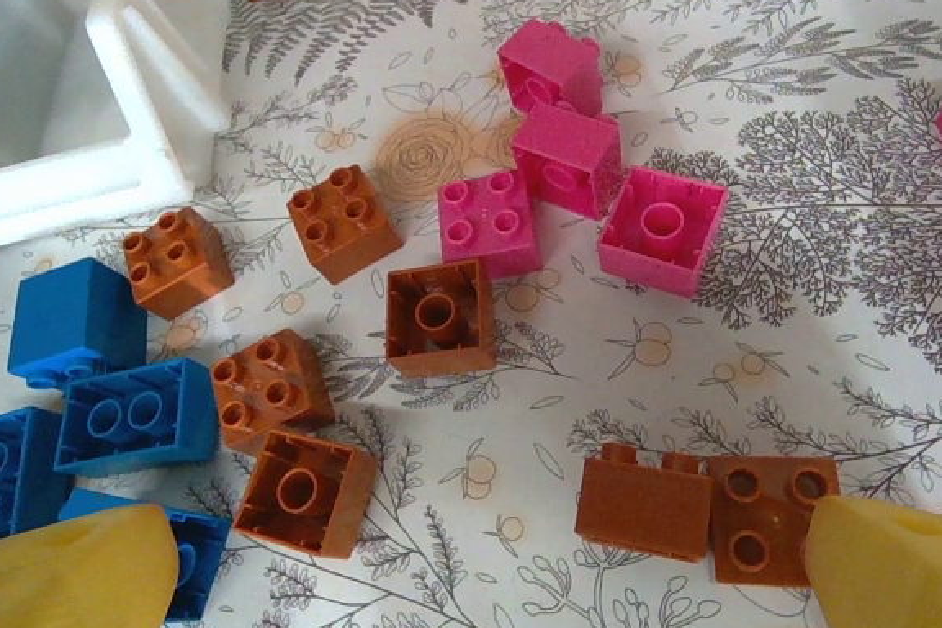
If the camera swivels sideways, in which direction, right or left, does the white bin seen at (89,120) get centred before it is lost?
left
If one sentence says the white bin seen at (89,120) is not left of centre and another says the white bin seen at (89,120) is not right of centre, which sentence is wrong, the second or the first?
the first
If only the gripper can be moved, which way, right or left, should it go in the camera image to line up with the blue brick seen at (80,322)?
left
